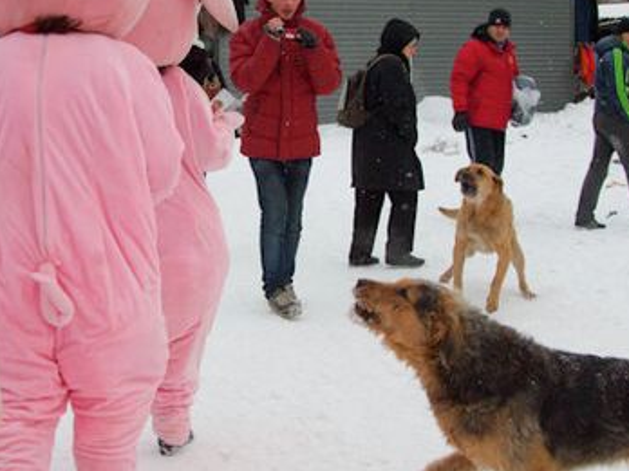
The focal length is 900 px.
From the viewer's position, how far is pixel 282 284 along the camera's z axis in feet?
21.9

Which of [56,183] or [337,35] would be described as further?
[337,35]

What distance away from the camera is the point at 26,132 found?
8.90 feet

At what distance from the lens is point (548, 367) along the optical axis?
3.48 m

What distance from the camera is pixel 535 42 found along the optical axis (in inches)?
934

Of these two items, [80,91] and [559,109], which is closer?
[80,91]

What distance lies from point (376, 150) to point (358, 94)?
1.70 feet

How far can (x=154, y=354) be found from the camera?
9.78ft

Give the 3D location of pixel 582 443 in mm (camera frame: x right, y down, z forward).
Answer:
(945, 735, 3379)

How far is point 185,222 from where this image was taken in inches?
145

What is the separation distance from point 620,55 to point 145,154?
7.87m

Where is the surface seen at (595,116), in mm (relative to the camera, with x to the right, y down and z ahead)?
(2985, -1289, 9970)

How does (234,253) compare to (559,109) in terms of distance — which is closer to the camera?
(234,253)

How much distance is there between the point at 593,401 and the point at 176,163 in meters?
1.73

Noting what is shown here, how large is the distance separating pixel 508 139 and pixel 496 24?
8736 mm

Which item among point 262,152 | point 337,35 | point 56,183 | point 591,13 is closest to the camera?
point 56,183

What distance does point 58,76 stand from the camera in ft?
8.98

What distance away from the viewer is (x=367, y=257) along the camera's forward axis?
809 cm

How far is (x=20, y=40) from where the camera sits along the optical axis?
111 inches

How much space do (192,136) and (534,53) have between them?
69.8ft

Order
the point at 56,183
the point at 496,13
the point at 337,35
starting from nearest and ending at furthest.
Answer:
the point at 56,183
the point at 496,13
the point at 337,35

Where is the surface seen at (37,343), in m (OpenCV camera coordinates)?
(-0.88, 0.34, 2.80)

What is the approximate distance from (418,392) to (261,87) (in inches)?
102
